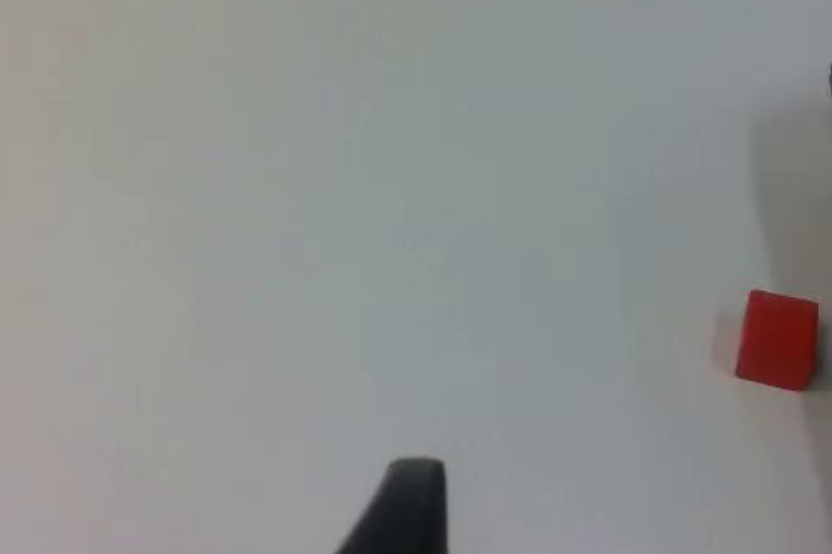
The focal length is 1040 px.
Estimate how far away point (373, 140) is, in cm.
56.4
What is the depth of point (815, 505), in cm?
41.9
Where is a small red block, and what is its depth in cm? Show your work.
Position in the image: (776, 357)
Edges: (772, 384), (789, 297)
Apparent size = √((789 − 772)² + (384 − 297)²) = 89 px
Physical size ≈ 3.8 cm
Distance = focal length × physical size / apparent size = 1040 × 3.8 / 89 = 44.4 cm
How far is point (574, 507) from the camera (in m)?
0.42
